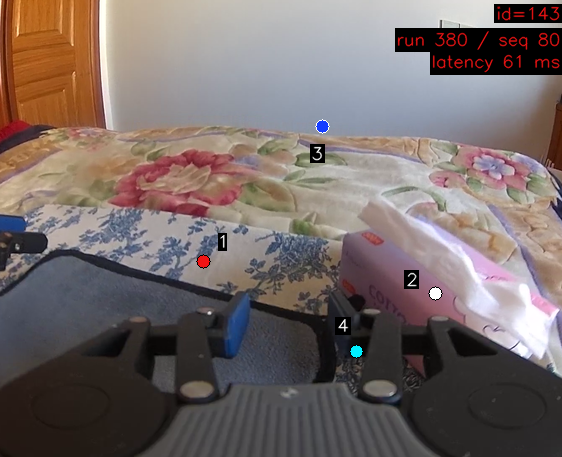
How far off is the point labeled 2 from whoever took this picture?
0.163 m
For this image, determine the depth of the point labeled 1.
0.296 m
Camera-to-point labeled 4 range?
0.089 m
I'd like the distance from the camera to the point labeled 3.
1.413 m
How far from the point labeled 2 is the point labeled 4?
0.099 m
